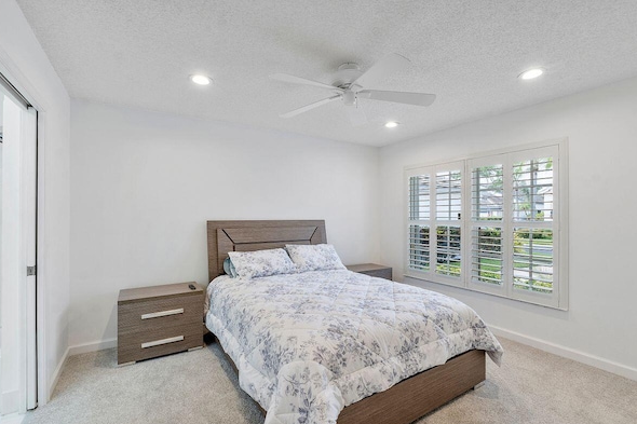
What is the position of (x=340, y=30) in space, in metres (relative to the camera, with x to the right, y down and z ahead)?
(0.14, -1.12, 1.92)

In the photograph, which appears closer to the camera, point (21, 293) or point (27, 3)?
point (27, 3)

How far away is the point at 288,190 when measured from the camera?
425 cm

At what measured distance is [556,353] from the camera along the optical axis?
295cm

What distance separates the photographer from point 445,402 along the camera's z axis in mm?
2133

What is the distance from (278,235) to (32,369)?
2.50 m

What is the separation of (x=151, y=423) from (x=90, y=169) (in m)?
2.40

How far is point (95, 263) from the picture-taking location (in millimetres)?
3089

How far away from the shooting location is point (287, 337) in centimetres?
179

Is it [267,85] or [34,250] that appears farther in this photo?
[267,85]

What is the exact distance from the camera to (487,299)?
11.7ft

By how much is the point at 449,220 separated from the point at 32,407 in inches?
167

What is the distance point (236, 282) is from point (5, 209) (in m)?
1.80

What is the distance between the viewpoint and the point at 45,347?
2202 mm

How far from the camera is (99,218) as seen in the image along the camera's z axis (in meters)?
3.12

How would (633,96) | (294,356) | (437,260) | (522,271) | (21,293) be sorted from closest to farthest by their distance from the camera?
(294,356), (21,293), (633,96), (522,271), (437,260)

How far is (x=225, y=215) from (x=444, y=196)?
2804mm

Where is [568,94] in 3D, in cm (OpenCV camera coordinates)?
(235, -111, 289)

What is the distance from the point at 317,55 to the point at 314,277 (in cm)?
211

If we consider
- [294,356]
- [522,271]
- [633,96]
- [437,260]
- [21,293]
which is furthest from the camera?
[437,260]

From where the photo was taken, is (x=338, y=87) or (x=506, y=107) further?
(x=506, y=107)

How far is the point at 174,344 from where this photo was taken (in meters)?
2.94

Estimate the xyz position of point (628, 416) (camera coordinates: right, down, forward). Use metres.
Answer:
(2.05, 1.36, 2.02)
